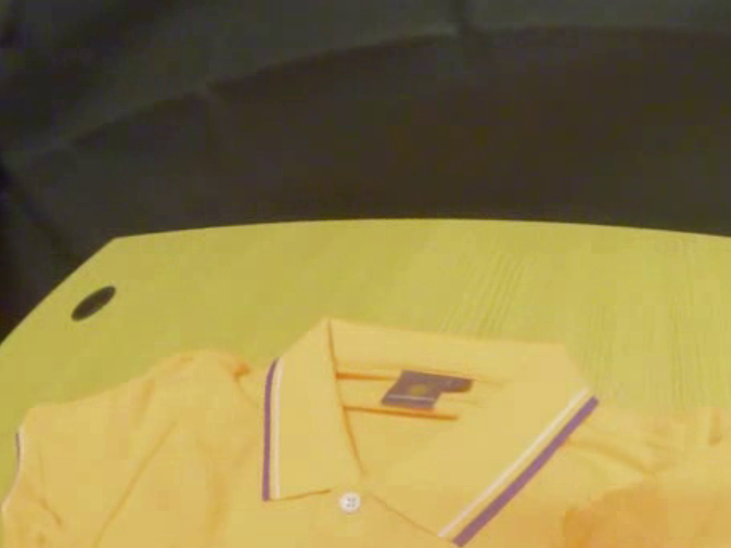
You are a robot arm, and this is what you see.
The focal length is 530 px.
distance from camera to the orange polo shirt at (254, 547) (mm) ... 192
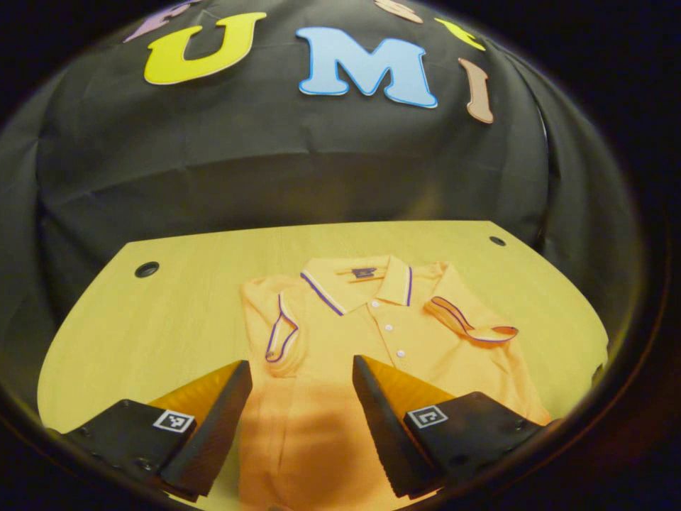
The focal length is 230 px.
distance from camera to the shirt at (341, 354) (mm) ... 224
